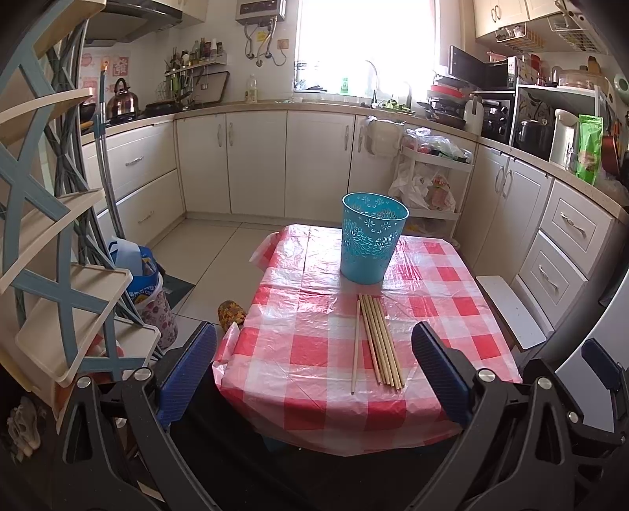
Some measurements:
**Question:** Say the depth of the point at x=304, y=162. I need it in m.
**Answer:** 1.314 m from the camera.

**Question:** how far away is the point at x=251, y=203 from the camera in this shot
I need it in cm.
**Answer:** 148.6 cm.

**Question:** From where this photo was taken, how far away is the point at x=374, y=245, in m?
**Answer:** 0.442 m from the camera.

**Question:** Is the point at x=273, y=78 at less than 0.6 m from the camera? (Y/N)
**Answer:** N

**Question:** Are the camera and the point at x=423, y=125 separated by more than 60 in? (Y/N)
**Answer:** N

